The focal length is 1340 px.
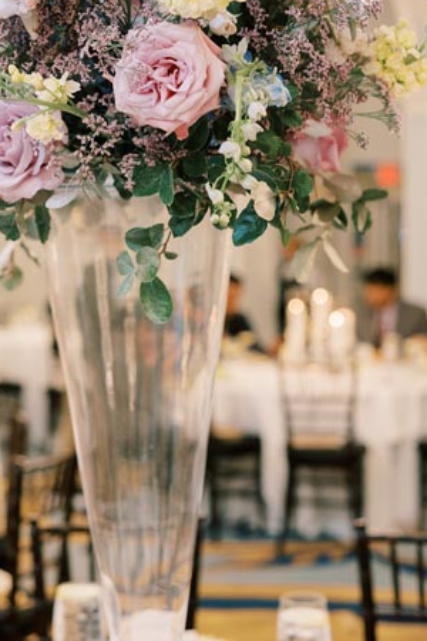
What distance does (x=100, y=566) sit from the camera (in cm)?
177

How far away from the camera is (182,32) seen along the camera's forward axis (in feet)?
4.88

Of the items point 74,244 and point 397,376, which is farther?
point 397,376

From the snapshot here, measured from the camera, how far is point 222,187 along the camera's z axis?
152cm

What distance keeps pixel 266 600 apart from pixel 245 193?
447 centimetres

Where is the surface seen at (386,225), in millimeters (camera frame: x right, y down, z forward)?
(1724, -947, 13433)

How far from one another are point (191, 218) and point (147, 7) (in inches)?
10.0

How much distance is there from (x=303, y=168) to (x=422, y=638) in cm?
403

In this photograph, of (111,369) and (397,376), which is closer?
(111,369)

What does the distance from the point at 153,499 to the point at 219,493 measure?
18.1ft

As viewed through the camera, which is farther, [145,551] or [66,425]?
[66,425]

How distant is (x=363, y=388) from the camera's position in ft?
23.0

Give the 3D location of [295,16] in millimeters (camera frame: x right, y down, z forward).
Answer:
(98, -365, 1605)

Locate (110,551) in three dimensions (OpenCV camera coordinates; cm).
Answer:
(-13, 30, 175)

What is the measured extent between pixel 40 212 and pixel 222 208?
0.93 feet

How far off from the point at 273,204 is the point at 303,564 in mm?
5086

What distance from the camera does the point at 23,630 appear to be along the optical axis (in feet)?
13.1

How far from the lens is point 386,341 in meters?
7.72

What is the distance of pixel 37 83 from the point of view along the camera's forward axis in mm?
1514

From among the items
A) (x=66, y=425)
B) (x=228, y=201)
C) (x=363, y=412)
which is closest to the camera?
(x=228, y=201)

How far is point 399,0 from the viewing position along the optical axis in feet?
29.3

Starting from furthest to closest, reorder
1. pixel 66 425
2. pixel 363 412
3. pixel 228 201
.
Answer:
pixel 66 425, pixel 363 412, pixel 228 201

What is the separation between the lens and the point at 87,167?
161 centimetres
